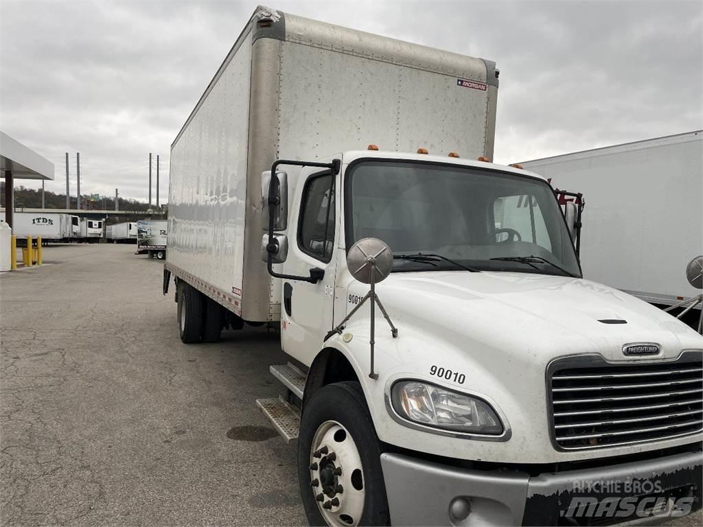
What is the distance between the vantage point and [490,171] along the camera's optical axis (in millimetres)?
4039

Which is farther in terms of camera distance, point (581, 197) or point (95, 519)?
point (581, 197)

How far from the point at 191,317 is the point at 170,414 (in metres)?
3.22

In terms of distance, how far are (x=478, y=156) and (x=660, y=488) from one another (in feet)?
12.2

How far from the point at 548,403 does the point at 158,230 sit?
35091 mm

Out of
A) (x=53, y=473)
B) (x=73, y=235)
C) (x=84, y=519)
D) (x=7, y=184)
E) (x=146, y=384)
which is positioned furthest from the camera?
(x=73, y=235)

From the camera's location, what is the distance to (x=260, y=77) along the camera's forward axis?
4.56 metres

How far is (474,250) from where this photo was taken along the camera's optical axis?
3.60 m

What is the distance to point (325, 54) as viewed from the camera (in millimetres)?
4785

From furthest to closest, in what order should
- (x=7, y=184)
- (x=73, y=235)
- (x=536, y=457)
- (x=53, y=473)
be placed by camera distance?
1. (x=73, y=235)
2. (x=7, y=184)
3. (x=53, y=473)
4. (x=536, y=457)

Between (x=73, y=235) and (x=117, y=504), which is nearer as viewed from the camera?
(x=117, y=504)

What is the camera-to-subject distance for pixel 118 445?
4535 millimetres

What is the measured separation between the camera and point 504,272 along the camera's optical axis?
11.5 ft

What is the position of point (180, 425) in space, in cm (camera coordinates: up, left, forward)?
(-152, 160, 505)

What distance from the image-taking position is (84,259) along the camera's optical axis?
30.8 metres

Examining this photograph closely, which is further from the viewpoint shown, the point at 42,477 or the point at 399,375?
the point at 42,477

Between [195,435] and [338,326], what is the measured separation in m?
2.33

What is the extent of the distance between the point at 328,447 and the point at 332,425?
0.39 feet

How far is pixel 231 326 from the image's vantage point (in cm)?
844

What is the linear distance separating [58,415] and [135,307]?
25.0 feet

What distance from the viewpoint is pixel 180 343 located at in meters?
8.77

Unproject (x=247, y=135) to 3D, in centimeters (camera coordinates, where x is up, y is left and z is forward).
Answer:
(115, 93, 483)

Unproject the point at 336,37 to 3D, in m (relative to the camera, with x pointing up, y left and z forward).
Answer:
(2.03, 0.14, 4.84)
